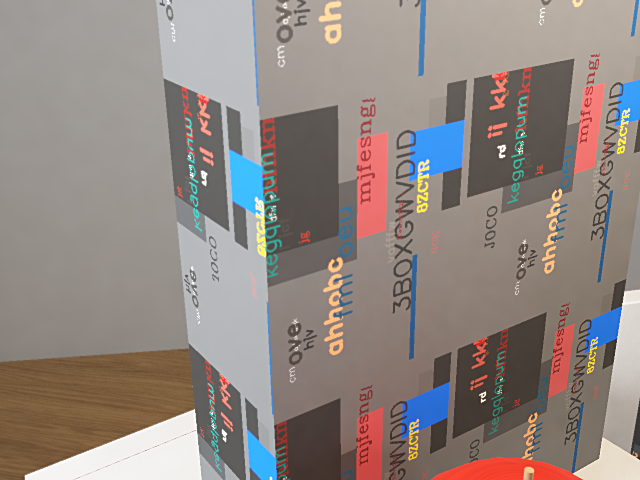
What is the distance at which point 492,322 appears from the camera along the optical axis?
281 millimetres

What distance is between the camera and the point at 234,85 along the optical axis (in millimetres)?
208

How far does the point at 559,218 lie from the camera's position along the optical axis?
0.28 m

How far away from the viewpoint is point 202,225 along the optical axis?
247 millimetres

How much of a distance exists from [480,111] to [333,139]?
5.3 cm

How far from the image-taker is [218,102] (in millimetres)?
218

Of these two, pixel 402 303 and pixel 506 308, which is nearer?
pixel 402 303

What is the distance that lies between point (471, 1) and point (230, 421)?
14.8 centimetres

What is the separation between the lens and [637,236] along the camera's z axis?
3.09 m

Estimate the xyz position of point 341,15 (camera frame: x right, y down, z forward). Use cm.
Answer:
(0.5, -5.5, 20.5)

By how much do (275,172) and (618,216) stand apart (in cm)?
15.2

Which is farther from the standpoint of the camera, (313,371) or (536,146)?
(536,146)

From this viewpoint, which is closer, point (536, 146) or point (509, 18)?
point (509, 18)

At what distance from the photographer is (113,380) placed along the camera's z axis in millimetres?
2894

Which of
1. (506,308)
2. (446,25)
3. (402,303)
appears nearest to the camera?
(446,25)

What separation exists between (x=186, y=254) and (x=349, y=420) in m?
0.07

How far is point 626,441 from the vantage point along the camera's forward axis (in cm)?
52.5

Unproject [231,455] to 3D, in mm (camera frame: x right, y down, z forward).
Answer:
(-29, 71, 273)

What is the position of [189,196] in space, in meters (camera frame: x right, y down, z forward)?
(-0.039, -0.013, 0.249)

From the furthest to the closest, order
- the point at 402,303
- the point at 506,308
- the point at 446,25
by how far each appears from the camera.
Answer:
the point at 506,308, the point at 402,303, the point at 446,25

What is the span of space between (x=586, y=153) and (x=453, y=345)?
0.08 m

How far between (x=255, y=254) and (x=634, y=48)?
0.487 feet

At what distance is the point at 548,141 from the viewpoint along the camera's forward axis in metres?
0.27
